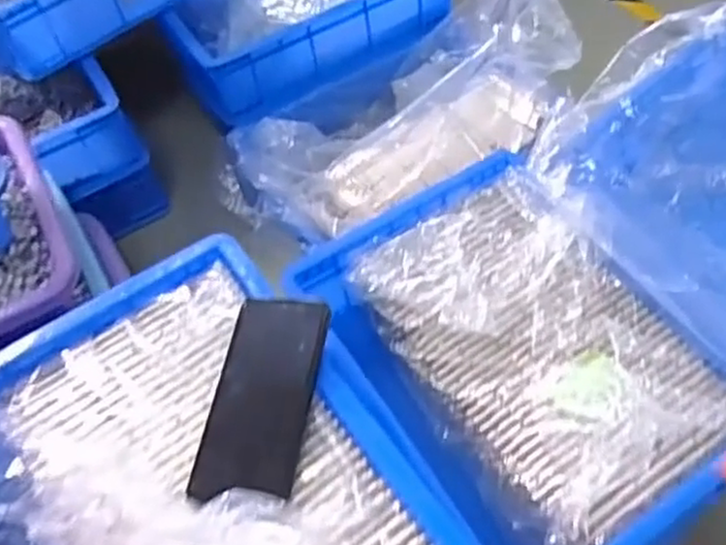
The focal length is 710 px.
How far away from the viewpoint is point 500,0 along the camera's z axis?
0.961 m

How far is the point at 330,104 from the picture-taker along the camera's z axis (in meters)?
1.088

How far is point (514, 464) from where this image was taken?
24.95 inches

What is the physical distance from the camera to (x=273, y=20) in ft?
3.476

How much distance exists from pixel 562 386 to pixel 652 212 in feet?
0.903

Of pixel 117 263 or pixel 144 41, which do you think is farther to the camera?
pixel 144 41

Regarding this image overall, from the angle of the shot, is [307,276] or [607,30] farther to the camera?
[607,30]

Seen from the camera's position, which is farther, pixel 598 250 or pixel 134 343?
pixel 598 250

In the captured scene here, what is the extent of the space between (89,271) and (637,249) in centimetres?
59.4

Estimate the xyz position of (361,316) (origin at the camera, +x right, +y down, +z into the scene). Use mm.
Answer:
(-1, 50, 817)

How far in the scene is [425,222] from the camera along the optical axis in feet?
2.519

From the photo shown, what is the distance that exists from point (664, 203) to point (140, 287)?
575mm

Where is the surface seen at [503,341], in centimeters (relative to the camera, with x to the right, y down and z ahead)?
(13.9, 6.8, 69.4)

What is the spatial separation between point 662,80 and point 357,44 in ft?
1.554

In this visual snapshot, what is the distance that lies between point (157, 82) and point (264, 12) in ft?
0.821

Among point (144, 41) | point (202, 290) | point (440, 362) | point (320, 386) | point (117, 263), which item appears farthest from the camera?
point (144, 41)

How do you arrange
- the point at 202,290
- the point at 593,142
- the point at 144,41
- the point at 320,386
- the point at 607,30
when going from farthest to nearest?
the point at 607,30
the point at 144,41
the point at 593,142
the point at 202,290
the point at 320,386

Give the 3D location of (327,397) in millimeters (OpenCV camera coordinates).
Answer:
(-27, 96, 557)

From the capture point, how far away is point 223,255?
646 mm

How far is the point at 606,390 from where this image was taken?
2.000ft

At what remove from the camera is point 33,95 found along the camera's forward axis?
3.550 ft

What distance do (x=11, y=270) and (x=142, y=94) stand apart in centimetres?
57.4

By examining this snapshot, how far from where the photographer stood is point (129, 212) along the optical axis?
3.424ft
